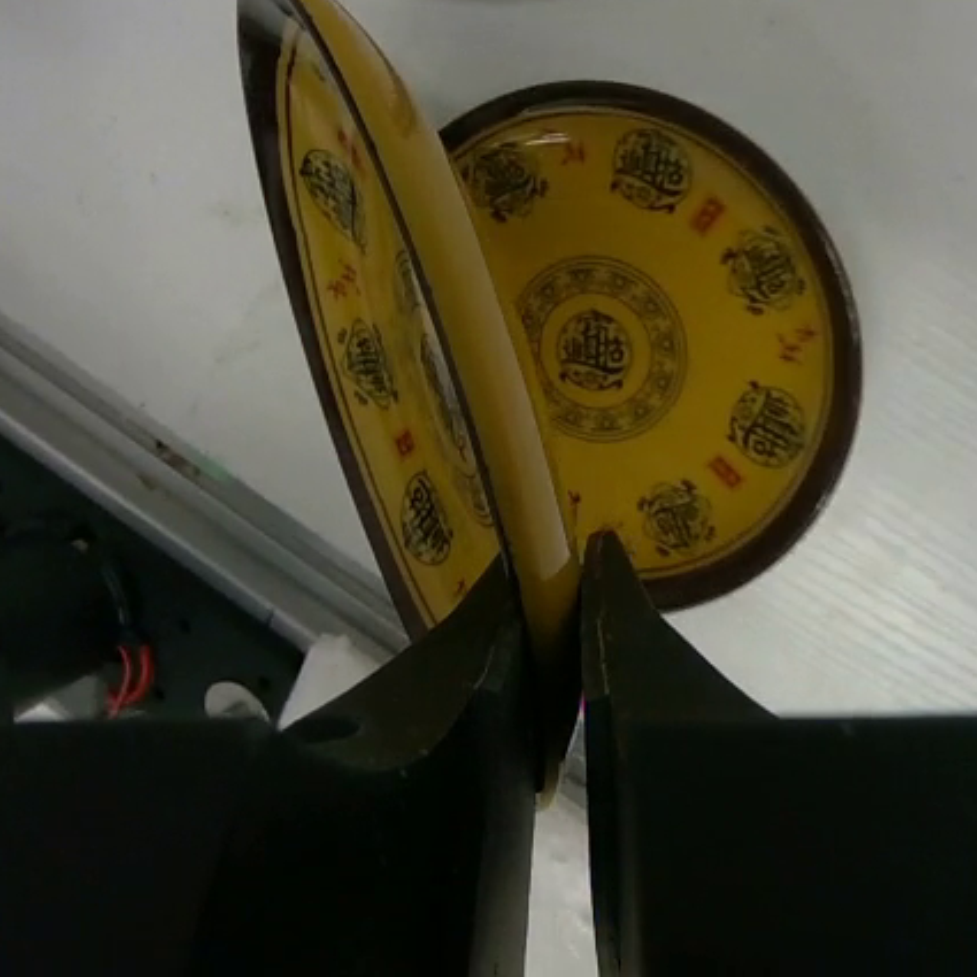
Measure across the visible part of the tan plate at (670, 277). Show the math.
Physical size ≈ 13.6 cm
Edge pixels: (602, 83), (764, 567)
Size in pixels = √((764 − 602)² + (567 − 83)²) = 510 px
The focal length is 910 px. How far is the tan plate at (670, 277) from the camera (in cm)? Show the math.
Distance = focal length × physical size ÷ size in pixels = 910 × 13.6 ÷ 510 = 24.3 cm
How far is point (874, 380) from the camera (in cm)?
24.4
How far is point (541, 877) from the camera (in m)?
0.090
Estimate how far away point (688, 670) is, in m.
0.087
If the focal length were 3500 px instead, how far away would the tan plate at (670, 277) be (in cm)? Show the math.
Distance = focal length × physical size ÷ size in pixels = 3500 × 13.6 ÷ 510 = 93.3 cm
